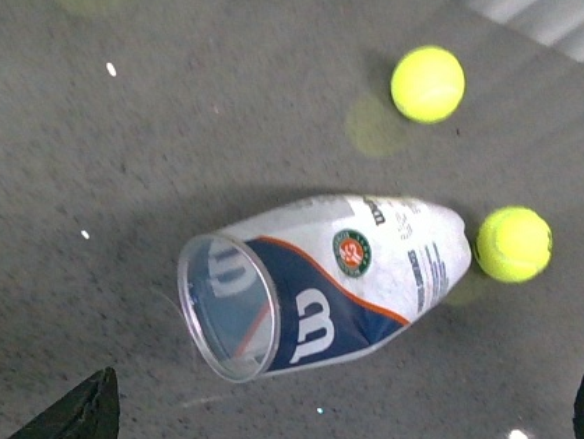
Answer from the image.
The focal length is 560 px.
range to the can located at (310, 283) from gripper tips - 179 mm.
